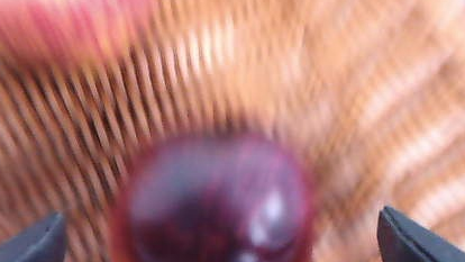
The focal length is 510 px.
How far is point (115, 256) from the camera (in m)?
0.14
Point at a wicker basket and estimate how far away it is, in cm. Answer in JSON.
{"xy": [352, 45], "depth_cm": 19.1}
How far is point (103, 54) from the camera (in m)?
0.17
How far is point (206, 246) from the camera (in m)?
0.13
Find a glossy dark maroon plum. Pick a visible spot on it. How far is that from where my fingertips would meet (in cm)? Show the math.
Where the fingertips would meet: pixel (228, 224), depth ≈ 12.3 cm
Glossy dark maroon plum: pixel (211, 219), depth ≈ 13.0 cm
Forward = object depth - fingertip depth = 13.0 - 12.3 = 0.7 cm
Right of the fingertips ≈ -0.4 cm
Down from the fingertips ≈ 0.0 cm
Distance = sqrt(forward^2 + right^2 + down^2) = sqrt(0.7^2 + (-0.4)^2 + 0.0^2) = 0.8 cm
